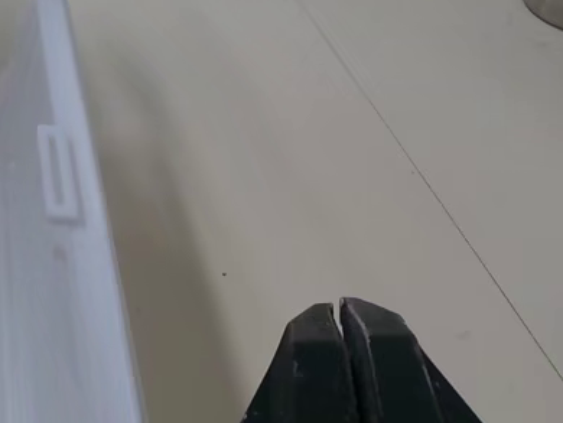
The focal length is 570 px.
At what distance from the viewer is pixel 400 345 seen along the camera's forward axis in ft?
0.239

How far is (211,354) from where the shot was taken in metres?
0.204

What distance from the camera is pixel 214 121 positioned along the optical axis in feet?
0.929

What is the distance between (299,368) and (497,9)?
0.357m

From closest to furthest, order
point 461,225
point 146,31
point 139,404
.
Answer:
point 139,404
point 461,225
point 146,31

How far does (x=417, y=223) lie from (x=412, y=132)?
5.8 cm

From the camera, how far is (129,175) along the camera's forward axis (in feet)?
0.846

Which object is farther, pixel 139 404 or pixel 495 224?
pixel 495 224

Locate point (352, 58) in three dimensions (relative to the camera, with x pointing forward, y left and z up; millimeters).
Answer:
(324, -40, 85)

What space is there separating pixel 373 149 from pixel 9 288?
173 mm

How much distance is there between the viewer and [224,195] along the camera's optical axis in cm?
25.3

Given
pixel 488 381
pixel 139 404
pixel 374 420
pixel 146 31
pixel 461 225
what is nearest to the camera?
pixel 374 420

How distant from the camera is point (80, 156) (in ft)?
0.402

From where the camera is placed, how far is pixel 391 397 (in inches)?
2.57

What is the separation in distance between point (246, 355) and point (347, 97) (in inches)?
6.16

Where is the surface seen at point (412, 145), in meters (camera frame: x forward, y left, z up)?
(0.285, -0.065, 0.032)

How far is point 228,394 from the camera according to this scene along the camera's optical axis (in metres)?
0.194

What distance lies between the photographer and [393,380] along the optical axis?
0.222 feet

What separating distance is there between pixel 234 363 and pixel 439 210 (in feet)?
0.392

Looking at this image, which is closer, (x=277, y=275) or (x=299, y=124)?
(x=277, y=275)

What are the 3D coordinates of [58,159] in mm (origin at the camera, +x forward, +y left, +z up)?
(127, 49, 11)

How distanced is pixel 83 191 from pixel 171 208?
0.128 metres

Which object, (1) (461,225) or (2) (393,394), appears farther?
(1) (461,225)
